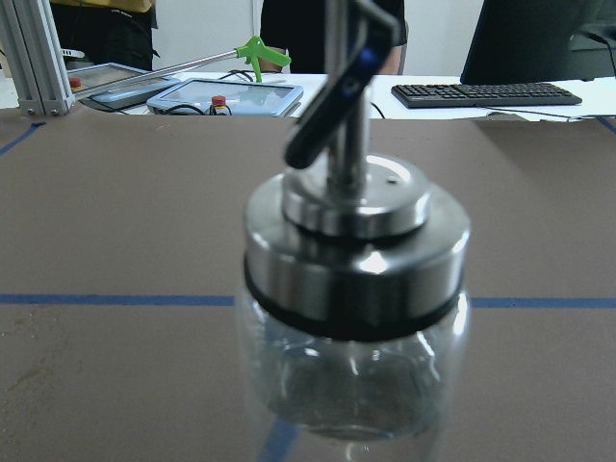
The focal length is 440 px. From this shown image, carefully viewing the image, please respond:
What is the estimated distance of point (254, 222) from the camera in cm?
9.9

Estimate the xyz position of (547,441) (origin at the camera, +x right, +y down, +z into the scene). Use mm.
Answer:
(124, 111, 232)

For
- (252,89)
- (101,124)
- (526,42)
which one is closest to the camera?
(101,124)

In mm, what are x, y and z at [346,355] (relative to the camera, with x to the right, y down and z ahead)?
(8, 28, 99)

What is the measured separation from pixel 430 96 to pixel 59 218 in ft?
2.90

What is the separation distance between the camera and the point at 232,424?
9.29 inches

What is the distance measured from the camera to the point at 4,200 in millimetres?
432

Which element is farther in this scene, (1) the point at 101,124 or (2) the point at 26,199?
(1) the point at 101,124

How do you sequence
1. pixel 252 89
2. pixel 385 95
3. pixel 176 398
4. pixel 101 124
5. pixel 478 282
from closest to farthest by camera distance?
pixel 176 398, pixel 478 282, pixel 101 124, pixel 252 89, pixel 385 95

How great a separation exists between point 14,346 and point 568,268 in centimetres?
40.6

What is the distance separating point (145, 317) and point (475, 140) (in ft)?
1.57

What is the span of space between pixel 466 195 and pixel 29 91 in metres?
0.58

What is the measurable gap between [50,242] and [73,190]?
0.314ft

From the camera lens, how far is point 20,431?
0.751 ft

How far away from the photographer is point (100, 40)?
4.724 ft

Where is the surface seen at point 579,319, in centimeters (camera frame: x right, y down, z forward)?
(18.9, 6.3, 31.0)

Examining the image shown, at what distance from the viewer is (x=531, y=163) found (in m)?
0.54

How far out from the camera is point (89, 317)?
0.30m

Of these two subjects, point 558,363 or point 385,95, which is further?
point 385,95

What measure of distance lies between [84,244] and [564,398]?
0.36 m

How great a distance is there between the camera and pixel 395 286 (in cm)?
9.0

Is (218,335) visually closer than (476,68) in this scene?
Yes

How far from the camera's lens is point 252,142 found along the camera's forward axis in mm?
571
